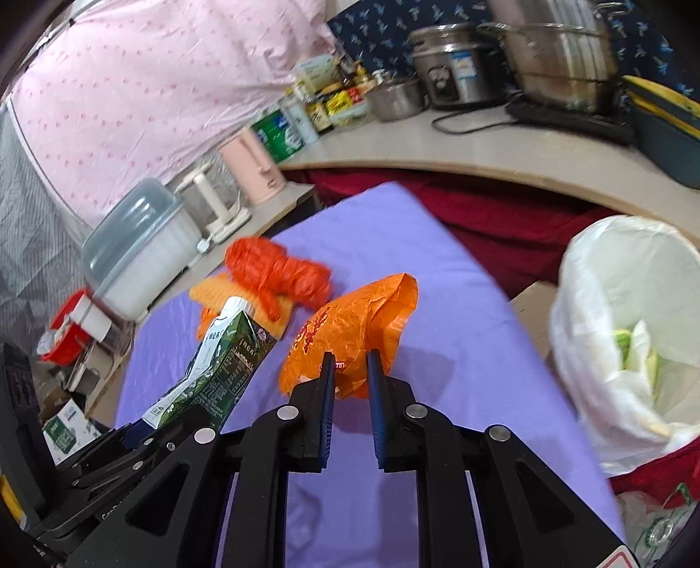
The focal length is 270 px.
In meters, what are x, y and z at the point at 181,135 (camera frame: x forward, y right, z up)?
(0.681, -0.589, 0.550)

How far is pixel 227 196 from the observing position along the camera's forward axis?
864mm

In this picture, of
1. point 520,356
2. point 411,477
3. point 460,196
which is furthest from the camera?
point 460,196

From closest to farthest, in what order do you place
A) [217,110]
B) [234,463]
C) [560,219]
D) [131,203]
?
[234,463]
[560,219]
[131,203]
[217,110]

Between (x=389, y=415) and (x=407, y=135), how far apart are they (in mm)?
641

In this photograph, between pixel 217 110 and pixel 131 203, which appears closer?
pixel 131 203

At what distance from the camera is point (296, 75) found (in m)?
0.860

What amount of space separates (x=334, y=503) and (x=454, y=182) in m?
0.568

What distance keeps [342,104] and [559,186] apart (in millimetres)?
896

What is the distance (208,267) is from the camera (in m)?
0.652

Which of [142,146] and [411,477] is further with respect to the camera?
[142,146]

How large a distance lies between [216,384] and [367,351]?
0.296ft

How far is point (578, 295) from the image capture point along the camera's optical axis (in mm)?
160

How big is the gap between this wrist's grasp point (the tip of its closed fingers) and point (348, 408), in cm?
11.6

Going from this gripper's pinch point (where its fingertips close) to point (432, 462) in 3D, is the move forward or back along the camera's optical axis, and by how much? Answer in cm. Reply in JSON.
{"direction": "back", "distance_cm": 7.5}

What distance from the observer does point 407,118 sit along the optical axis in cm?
66.6

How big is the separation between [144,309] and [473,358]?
85.8 cm

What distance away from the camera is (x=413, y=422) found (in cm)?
7.1

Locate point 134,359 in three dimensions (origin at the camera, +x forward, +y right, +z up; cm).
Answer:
(44.8, -48.8, -14.8)

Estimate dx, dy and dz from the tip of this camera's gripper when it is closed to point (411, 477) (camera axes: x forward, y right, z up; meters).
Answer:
(0.036, 0.044, -0.102)

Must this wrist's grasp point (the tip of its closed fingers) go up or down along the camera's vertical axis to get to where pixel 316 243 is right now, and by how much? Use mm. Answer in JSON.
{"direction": "up", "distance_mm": 117}

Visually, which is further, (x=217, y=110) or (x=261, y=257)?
(x=217, y=110)

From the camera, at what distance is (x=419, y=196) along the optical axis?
0.560m

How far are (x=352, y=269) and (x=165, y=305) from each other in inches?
19.34

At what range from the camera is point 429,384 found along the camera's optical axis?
8.38 inches

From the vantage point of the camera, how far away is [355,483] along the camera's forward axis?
17.6 cm

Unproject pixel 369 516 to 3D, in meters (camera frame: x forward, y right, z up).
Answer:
(0.154, 0.013, -0.169)
